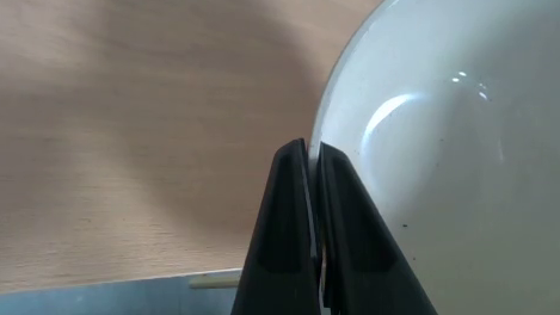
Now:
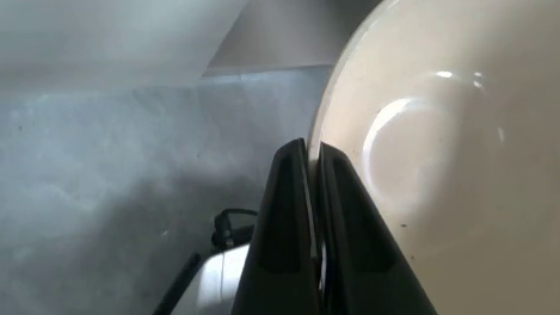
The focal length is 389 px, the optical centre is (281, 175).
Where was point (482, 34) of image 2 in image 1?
moved
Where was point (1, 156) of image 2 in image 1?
out of view
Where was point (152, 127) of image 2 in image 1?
[90, 297]
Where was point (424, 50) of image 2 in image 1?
moved
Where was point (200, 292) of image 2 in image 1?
out of view
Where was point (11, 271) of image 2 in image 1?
out of view
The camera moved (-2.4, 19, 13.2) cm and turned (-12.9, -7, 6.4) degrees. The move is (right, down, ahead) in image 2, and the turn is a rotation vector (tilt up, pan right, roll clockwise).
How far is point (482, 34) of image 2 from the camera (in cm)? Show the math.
In image 1: it moved, so can't triangulate
Estimated depth ≈ 14.7 cm
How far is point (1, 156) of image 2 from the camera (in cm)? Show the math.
In image 1: out of view, so can't triangulate
Estimated depth ≈ 62.2 cm
